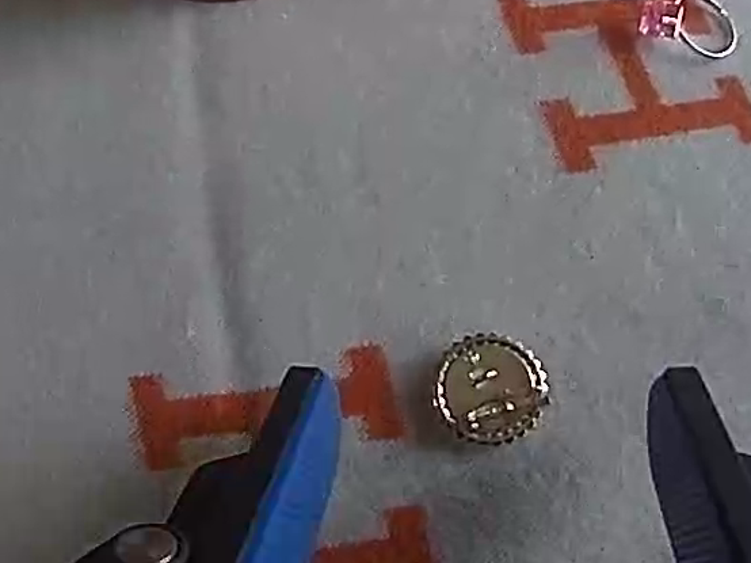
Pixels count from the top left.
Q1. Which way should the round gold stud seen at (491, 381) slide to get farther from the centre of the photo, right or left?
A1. right

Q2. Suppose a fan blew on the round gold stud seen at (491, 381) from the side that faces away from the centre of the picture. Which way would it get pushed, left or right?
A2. left

